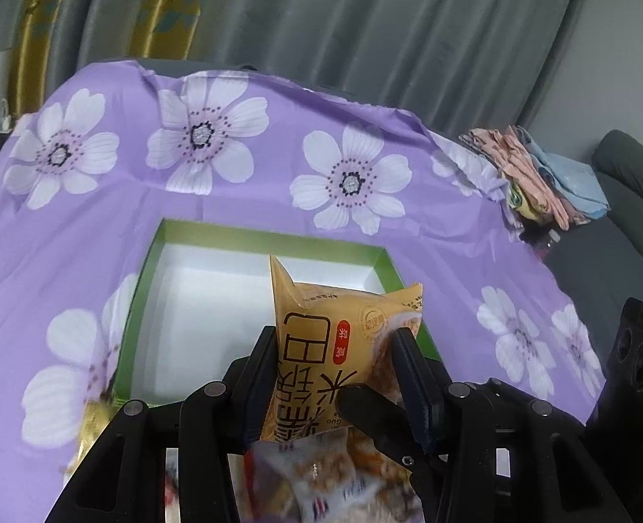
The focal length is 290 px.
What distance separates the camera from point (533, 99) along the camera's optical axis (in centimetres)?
97.3

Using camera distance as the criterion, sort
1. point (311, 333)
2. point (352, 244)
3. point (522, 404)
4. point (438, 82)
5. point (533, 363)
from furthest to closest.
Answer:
point (438, 82)
point (533, 363)
point (352, 244)
point (311, 333)
point (522, 404)

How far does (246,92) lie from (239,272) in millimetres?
324

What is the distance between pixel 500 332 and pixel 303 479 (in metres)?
0.40

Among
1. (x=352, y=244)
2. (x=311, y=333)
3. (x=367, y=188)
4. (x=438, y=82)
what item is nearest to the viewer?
(x=311, y=333)

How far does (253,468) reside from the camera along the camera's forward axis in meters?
0.18

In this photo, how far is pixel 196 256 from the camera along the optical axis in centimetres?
31.0

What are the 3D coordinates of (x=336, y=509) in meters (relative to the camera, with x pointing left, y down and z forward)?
(-0.007, 0.171, 0.147)

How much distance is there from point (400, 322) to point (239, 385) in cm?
6.9

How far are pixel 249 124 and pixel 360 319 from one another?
1.488ft

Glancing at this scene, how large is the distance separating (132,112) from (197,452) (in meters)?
0.53

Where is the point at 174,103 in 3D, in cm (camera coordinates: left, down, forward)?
(24.0, -25.1, 37.4)

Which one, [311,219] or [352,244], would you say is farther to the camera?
[311,219]

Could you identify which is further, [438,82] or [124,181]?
[438,82]

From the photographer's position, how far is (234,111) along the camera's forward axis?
436 mm

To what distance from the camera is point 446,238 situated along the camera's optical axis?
0.56 m

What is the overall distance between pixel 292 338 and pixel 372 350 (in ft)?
0.10

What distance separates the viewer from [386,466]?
0.592 ft

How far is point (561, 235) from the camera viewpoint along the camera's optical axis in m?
0.61

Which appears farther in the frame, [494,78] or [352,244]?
[494,78]

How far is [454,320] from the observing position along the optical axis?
0.40m

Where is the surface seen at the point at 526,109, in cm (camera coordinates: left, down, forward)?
(-99.4, -75.0, 101.4)

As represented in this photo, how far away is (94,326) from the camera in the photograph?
21.8 centimetres
